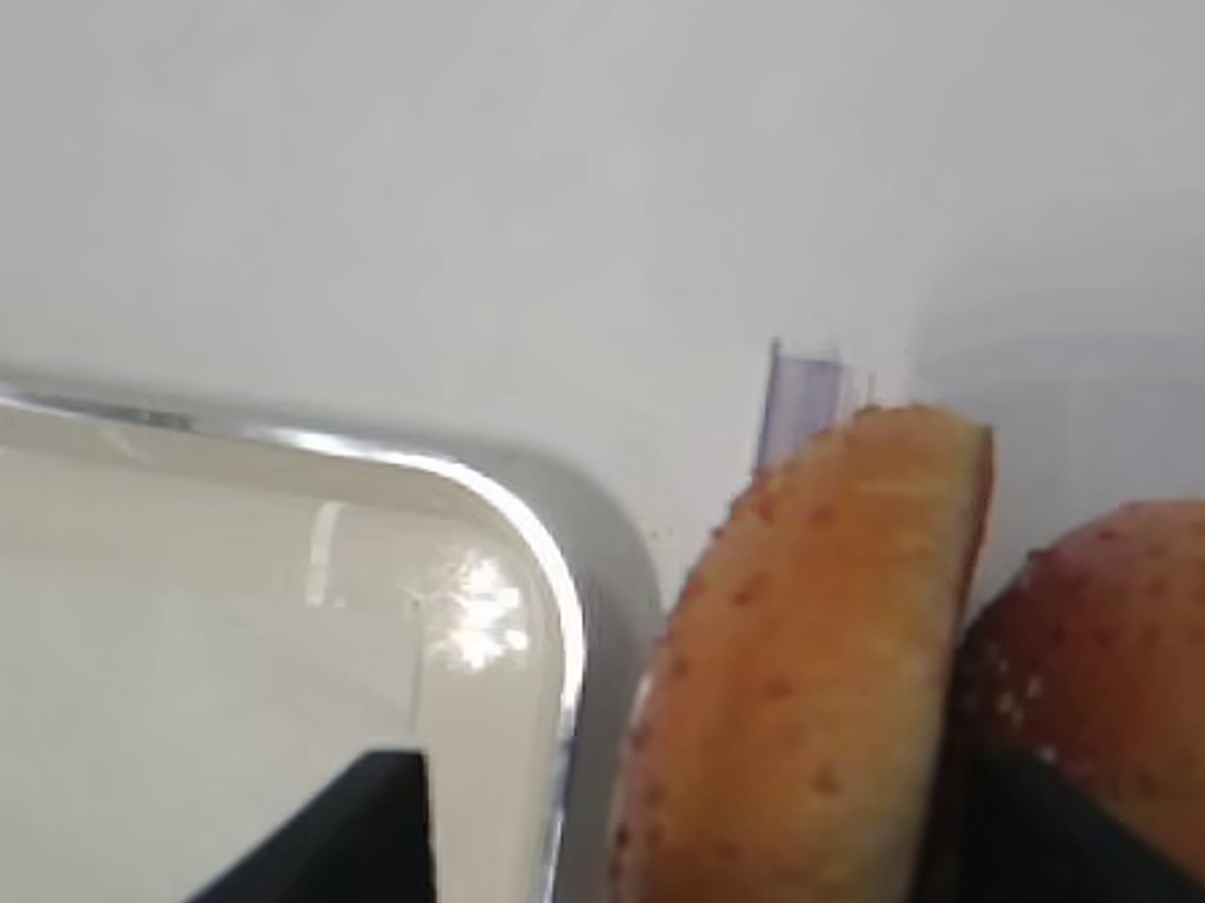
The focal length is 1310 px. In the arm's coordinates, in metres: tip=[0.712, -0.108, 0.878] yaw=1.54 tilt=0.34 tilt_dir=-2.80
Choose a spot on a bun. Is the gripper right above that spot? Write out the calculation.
Bun: at (780, 761)
Spot straight below the gripper: (695, 834)
Offset right in the image: about 0.010 m
Offset up in the image: about 0.011 m
Image right, in the arm's axes = (cos(yaw), sin(yaw)) = (cos(1.54), sin(1.54)) = (0.031, 1.000)
Image up, in the arm's axes = (-sin(yaw), cos(yaw)) = (-1.000, 0.031)
Move = offset right * image right + offset up * image up = 0.010 * (0.031, 1.000) + 0.011 * (-1.000, 0.031) = (-0.011, 0.010) m
Target = tip + move = (0.712, -0.108) + (-0.011, 0.010) = (0.701, -0.098) m
Length of the move = sqrt((-0.011)^2 + 0.010^2) = 0.015 m
Lined up (within 0.02 m)? 0.015 < 0.02, so yes
